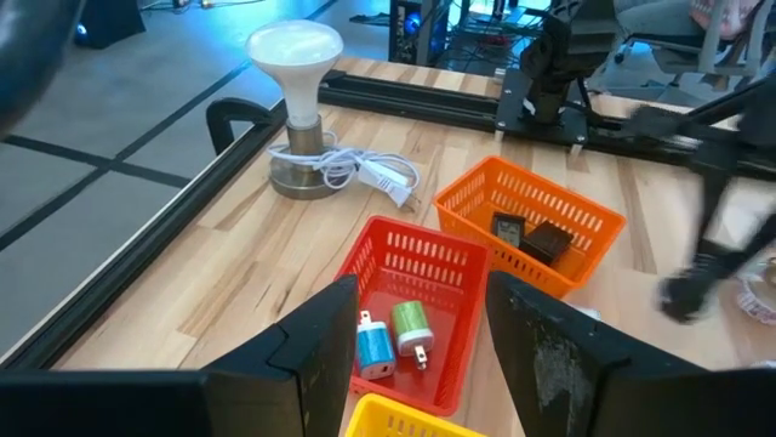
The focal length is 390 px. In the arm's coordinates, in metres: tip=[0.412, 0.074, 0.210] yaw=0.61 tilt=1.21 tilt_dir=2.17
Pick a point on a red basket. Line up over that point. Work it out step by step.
Red basket: at (414, 265)
Going straight down, the gripper lands: below the picture
Offset right in the picture ≈ 0.014 m
Offset up in the picture ≈ 0.187 m
Picture right, in the arm's axes = (cos(yaw), sin(yaw)) = (cos(0.61), sin(0.61)) = (0.820, 0.573)
Picture up, in the arm's axes = (-sin(yaw), cos(yaw)) = (-0.573, 0.820)
Move = offset right × picture right + offset up × picture up = 0.014 × (0.820, 0.573) + 0.187 × (-0.573, 0.820) = (-0.096, 0.161) m
Target = tip + move = (0.412, 0.074) + (-0.096, 0.161) = (0.316, 0.235) m
Length of the move = √((-0.096)² + 0.161²) = 0.187 m
Lined up already (within 0.02 m)? 0.187 ≥ 0.02, so no
